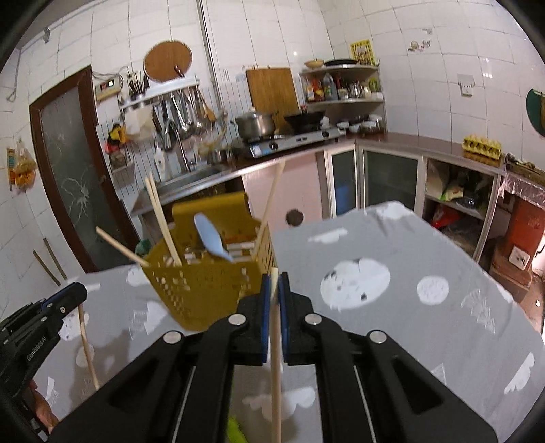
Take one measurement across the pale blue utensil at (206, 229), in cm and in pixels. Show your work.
True size ~ 6.0 cm
Endpoints: (197, 213), (221, 257)
Size in the image = sqrt((221 - 197)**2 + (257 - 213)**2) = 50 px
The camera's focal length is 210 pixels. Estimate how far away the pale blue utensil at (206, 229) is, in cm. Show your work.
Distance from the camera = focal length * true size / size in the image = 210 * 6.0 / 50 = 25.2 cm
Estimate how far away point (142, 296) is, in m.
0.338
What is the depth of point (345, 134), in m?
1.615
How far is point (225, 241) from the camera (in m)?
0.270
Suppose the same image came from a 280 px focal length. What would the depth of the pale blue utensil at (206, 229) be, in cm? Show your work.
Distance from the camera = focal length * true size / size in the image = 280 * 6.0 / 50 = 33.6 cm
